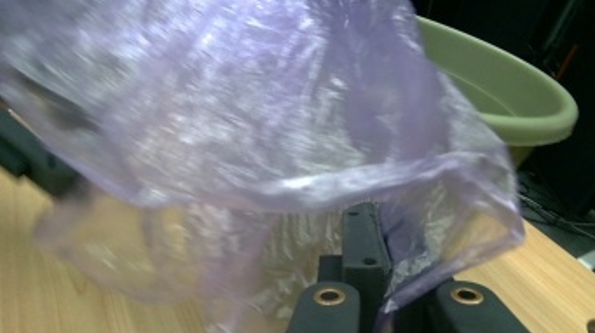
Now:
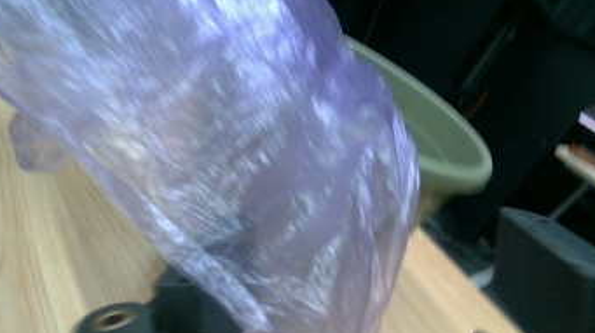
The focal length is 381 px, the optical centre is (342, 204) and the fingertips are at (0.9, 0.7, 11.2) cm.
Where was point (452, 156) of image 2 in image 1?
[527, 109]
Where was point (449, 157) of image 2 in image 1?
[522, 112]
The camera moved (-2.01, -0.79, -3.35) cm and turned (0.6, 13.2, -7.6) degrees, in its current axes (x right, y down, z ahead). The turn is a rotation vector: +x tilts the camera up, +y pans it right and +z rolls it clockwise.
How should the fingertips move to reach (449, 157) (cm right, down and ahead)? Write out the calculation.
In image 1: (522, 112)
Lens distortion: small
With the camera's turn undone = (522, 112) rotated by (-0.6, -13.2, 7.6) degrees = (433, 140)
Parallax in y = 140 - 157 = -17 px
Pixels from centre = 140 - 204 = -64 px
Depth = (focal length · move down - pixels from centre · move ahead) / parallax = (381 · (-0.79) - (-64) · (-3.35)) / (-17) = (-300.99 - 214.4) / (-17) = -515.39 / (-17) = 30.3 cm
Right of the camera = (x - centre x) · depth / focal length = (449 - 342) · 30.3 / 381 = 8.5 cm
Down from the camera = (y - centre y) · depth / focal length = (157 - 204) · 30.3 / 381 = -3.7 cm
Offset = (right, down, depth) - fingertips = (8.5, -3.7, 30.3) - (0.9, 0.7, 11.2) = (7.6, -4.4, 19.1) cm
Between the fingers? no
